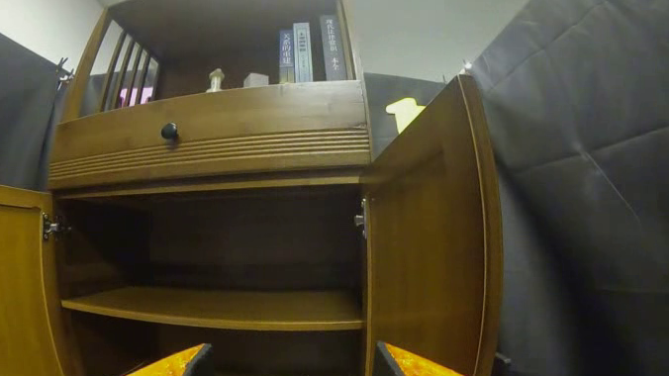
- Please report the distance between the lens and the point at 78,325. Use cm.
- The depth is 39.1 cm.
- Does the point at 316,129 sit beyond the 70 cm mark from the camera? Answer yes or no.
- No.
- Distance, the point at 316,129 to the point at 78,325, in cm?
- Just about 57.8 cm.
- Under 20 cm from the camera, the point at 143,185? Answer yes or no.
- No.
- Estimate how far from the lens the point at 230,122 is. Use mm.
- The point at 230,122 sits about 429 mm away.
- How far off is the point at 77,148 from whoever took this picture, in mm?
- Its depth is about 406 mm.
